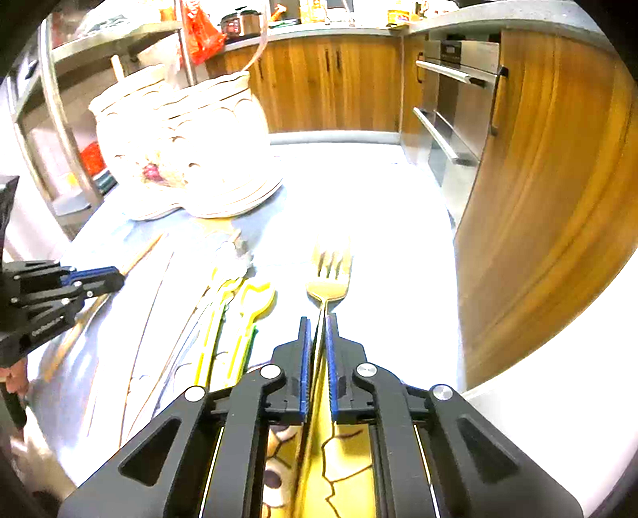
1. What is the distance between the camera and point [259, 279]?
15cm
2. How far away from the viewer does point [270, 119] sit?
137cm
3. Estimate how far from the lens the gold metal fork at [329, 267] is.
15cm
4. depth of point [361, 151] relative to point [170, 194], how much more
118cm
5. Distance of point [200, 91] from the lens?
11cm
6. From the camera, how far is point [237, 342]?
12cm
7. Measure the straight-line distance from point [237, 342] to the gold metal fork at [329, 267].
7cm
